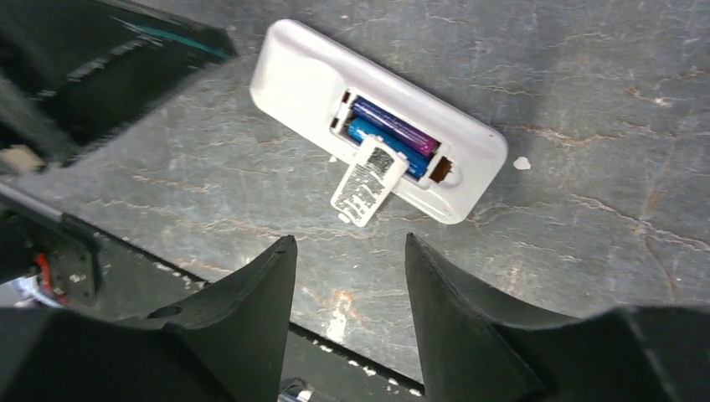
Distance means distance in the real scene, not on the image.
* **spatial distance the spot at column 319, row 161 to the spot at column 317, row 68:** 54 millimeters
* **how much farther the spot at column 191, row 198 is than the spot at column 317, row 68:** 84 millimeters
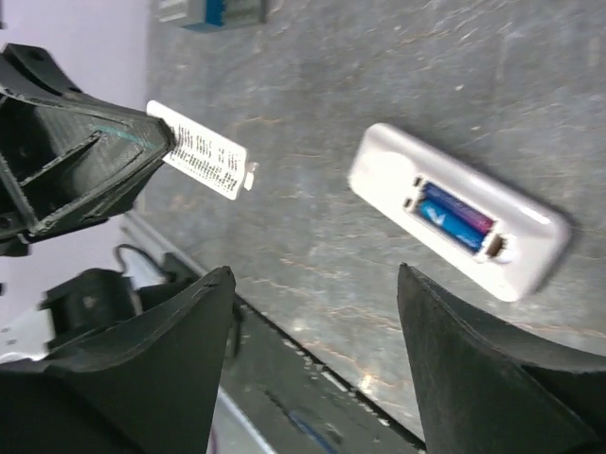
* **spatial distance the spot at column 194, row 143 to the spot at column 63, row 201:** 82 millimeters
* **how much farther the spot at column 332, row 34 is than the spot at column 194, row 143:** 126 millimeters
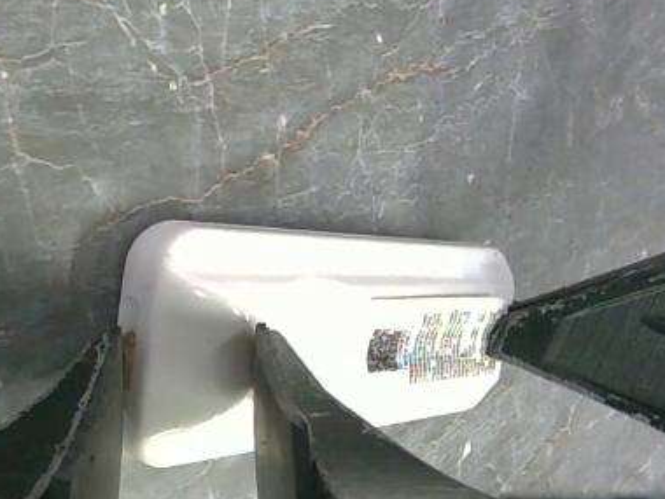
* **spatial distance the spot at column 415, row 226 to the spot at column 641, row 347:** 65 millimeters
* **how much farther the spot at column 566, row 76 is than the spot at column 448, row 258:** 76 millimeters
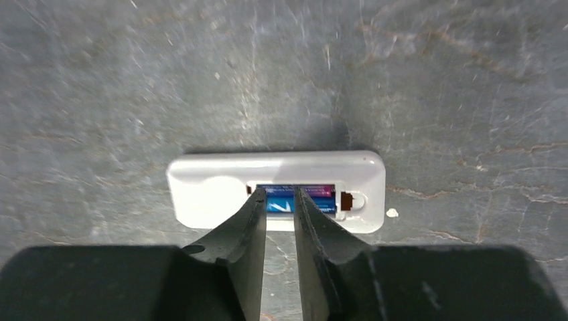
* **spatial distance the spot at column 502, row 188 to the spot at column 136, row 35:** 232 millimeters
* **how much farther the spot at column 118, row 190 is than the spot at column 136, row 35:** 41 millimeters
